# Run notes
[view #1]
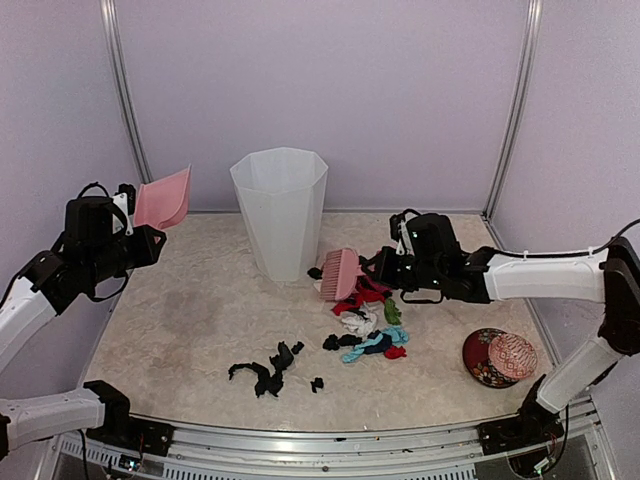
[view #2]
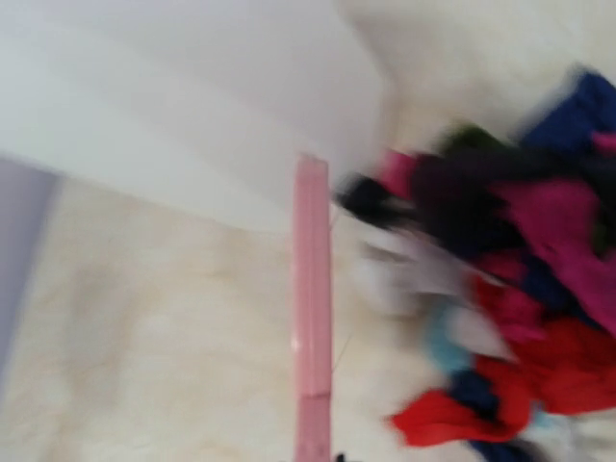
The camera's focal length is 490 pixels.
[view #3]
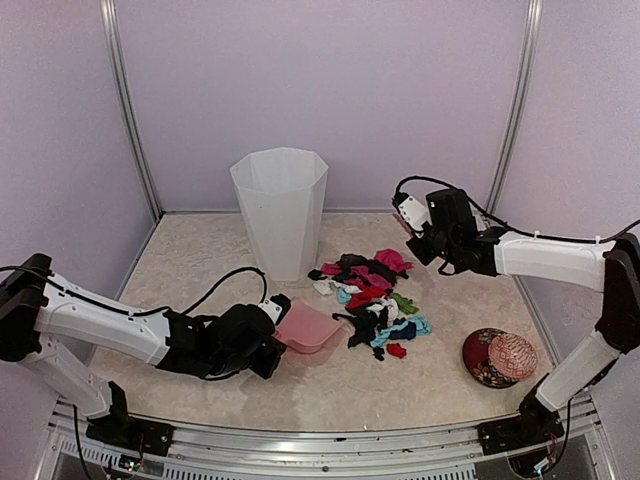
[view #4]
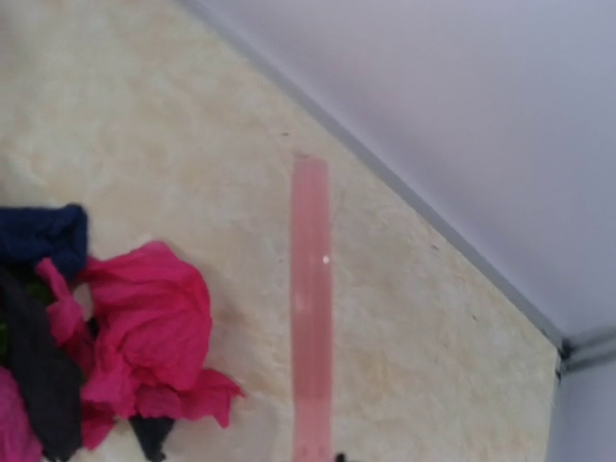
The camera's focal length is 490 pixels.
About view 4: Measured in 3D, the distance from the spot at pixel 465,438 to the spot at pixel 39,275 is 33.2 centimeters.
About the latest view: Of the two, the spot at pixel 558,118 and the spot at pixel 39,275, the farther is the spot at pixel 558,118.
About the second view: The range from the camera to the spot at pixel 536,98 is 25.1 centimeters.
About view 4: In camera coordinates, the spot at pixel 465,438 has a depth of 36.8 centimeters.
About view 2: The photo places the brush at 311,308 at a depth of 11.5 centimeters.
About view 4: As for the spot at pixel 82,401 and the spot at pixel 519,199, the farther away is the spot at pixel 519,199.
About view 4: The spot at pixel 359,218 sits 40.7 centimeters from the camera.
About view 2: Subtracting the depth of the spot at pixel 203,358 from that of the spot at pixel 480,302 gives -14.1 centimeters.
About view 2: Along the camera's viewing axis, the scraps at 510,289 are 19.8 centimeters out.
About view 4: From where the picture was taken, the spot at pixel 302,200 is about 37.8 centimeters away.
